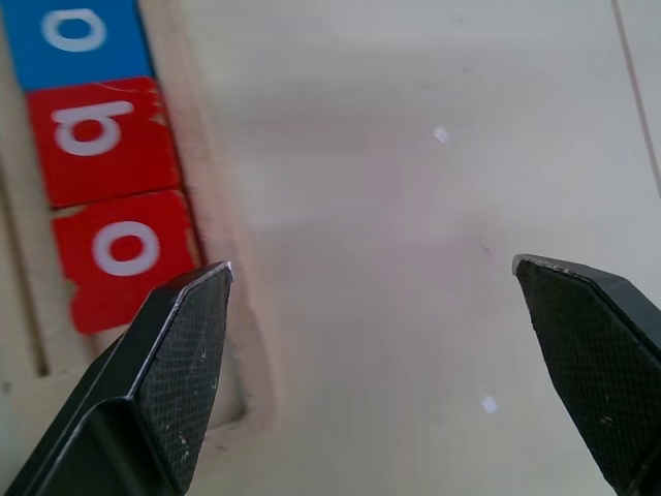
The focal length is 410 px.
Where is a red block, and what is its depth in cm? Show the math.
Location: (101, 133)
Endpoints: (93, 83), (114, 196)
Span in pixels = sqrt((114 - 93)^2 + (196 - 83)^2) = 115 px
Real span: about 3.1 cm
Depth = focal length * real span / span in pixels = 410 * 3.1 / 115 = 11.1 cm
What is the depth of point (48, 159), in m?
0.10
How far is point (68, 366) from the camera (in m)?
0.10
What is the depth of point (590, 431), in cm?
7.3
